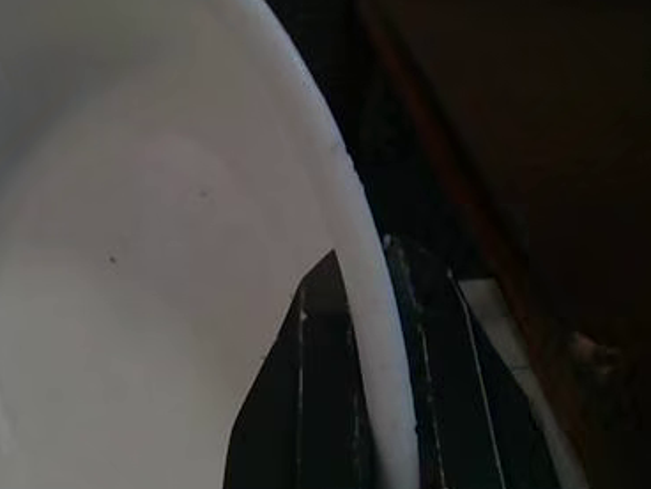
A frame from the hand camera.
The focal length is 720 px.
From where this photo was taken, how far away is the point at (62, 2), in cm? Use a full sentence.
The depth of the point at (62, 2) is 11 centimetres.

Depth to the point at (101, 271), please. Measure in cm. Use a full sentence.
Seen from the camera, the point at (101, 271) lies at a depth of 13 centimetres.

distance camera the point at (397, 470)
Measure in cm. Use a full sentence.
Relative to the camera, the point at (397, 470) sits at a depth of 7 centimetres.

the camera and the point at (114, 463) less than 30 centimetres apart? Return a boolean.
true

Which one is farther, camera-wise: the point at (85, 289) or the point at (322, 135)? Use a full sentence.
Of the point at (85, 289) and the point at (322, 135), the camera is farther from the point at (85, 289).

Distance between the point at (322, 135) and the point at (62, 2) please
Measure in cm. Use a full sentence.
The point at (322, 135) and the point at (62, 2) are 6 centimetres apart.

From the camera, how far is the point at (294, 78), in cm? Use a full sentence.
In this image, the depth of the point at (294, 78) is roughly 7 centimetres.

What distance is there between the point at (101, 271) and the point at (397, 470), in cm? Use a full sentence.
In the real scene, the point at (101, 271) and the point at (397, 470) are separated by 8 centimetres, point to point.

